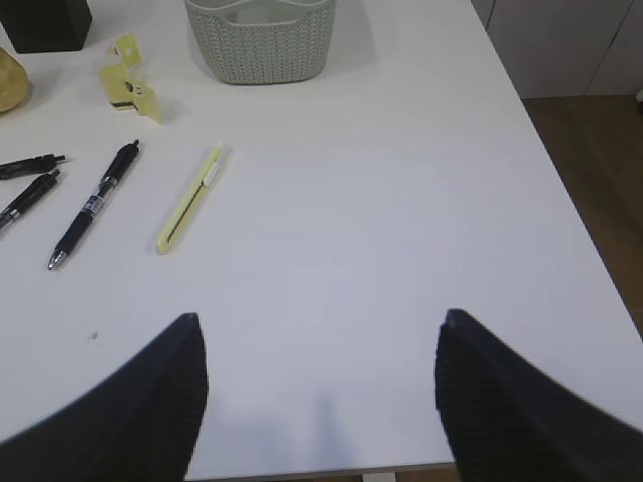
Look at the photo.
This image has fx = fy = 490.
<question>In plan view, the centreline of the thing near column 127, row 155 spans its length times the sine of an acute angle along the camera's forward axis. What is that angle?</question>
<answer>78°.</answer>
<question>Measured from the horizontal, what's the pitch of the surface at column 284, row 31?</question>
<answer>80°.</answer>
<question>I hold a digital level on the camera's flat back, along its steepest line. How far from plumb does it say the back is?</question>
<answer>54°.</answer>
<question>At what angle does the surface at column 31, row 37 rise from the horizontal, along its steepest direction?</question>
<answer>90°.</answer>
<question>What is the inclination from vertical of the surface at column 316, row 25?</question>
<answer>9°.</answer>
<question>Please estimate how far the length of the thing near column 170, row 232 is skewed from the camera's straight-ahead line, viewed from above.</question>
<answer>17°.</answer>
